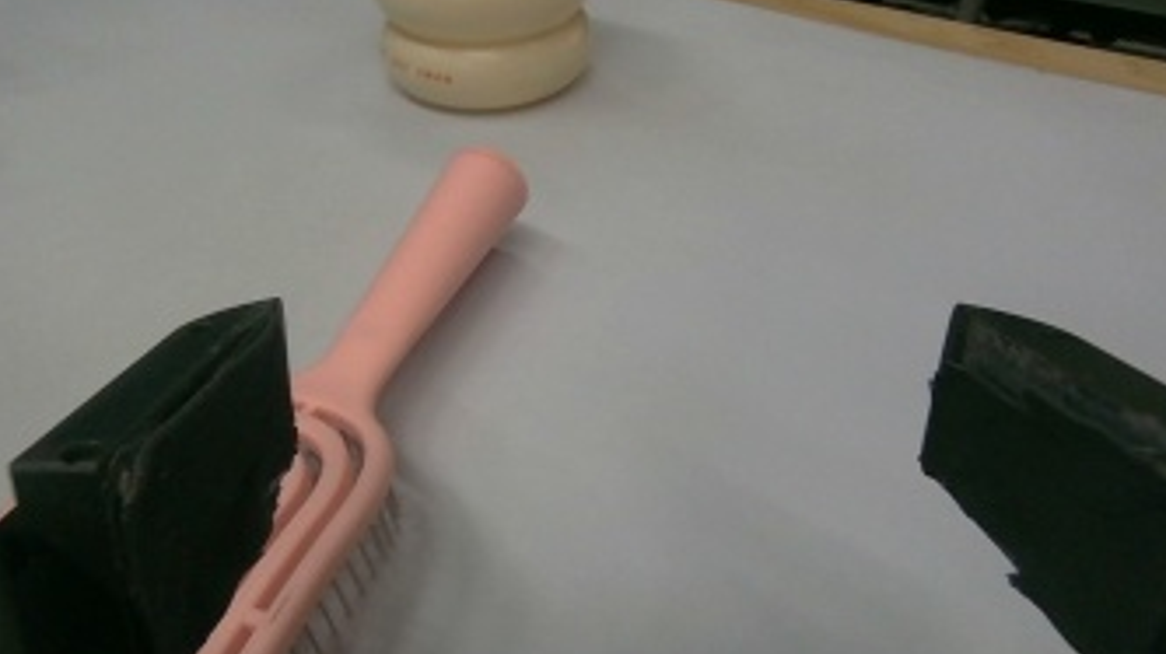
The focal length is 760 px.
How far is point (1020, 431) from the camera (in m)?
0.08
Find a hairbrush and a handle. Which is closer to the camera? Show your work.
Hairbrush: pixel (334, 519), depth ~ 16.5 cm
Handle: pixel (477, 197), depth ~ 24.5 cm
Depths: 16.5 < 24.5
Closer: hairbrush
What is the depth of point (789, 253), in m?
0.27
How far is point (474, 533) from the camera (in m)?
0.19
